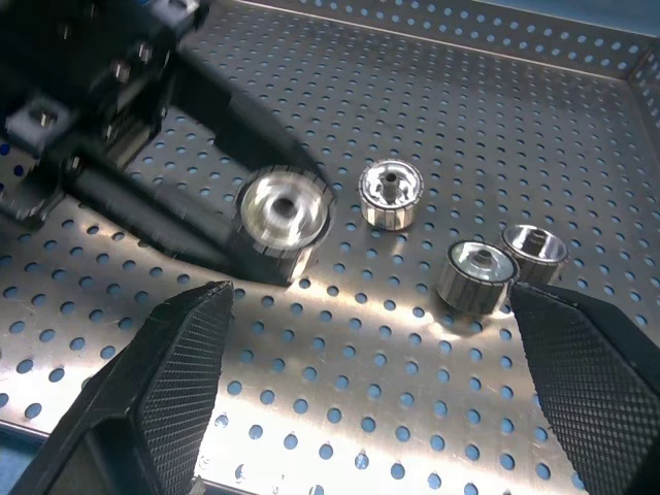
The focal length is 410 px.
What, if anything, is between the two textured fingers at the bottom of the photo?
Nothing, they are open and empty
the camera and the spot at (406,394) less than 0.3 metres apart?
yes
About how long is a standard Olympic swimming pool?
A standard Olympic swimming pool is 50 metres long.
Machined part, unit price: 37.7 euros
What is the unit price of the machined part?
The unit price is 37.7 euros.
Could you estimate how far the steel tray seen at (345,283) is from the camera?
around 0.226 metres
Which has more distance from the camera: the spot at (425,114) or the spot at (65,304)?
the spot at (425,114)
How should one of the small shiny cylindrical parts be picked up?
Grip it gently around its sides, keeping it steady so that it doesn't slip or get scratched.
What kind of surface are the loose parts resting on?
They are resting on a shiny metal surface covered in rows of small round holes.
